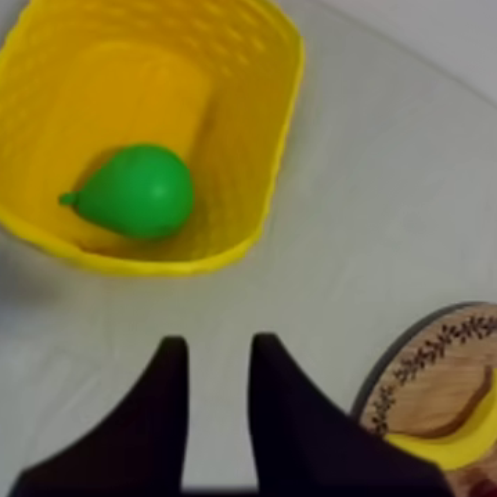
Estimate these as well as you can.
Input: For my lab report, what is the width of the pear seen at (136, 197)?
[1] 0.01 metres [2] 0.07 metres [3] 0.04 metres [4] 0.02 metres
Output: 2
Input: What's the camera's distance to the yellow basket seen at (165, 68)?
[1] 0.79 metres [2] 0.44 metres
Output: 2
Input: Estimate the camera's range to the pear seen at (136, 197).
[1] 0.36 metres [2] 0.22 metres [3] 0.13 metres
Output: 1
